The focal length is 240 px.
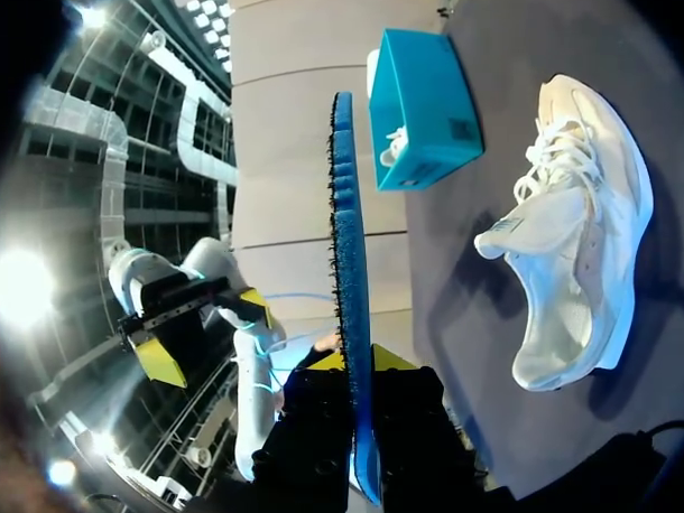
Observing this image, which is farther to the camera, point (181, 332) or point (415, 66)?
point (415, 66)

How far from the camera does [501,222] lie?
12.2cm

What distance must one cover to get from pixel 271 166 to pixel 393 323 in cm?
171.1

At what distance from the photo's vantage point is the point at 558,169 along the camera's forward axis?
108mm

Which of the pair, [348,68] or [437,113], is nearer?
[437,113]

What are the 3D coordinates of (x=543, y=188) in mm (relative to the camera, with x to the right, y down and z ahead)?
(150, -53, 124)

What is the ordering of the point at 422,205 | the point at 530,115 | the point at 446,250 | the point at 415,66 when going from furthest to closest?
1. the point at 422,205
2. the point at 446,250
3. the point at 415,66
4. the point at 530,115

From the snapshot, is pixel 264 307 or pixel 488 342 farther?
pixel 488 342

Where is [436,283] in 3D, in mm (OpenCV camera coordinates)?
(271, 79, 637)

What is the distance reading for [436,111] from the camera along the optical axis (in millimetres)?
315

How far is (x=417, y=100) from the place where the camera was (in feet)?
1.029

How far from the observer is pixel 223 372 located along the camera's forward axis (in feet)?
20.768

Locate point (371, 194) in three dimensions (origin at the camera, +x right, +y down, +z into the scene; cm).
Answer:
(21.8, -46.7, 171.7)

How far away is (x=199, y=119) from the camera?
4.604 metres

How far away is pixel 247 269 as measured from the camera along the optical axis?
1802 mm

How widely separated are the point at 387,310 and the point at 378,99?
1.758 m

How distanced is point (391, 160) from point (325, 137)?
4.381ft

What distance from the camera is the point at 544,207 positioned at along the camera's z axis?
0.320 ft

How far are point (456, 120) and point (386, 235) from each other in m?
1.401

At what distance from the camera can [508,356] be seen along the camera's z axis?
11.59 inches

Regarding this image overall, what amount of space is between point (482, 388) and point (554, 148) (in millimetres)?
460

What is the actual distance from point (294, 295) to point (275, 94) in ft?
5.551

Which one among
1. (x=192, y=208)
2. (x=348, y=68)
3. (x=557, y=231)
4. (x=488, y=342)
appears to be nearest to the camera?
(x=557, y=231)
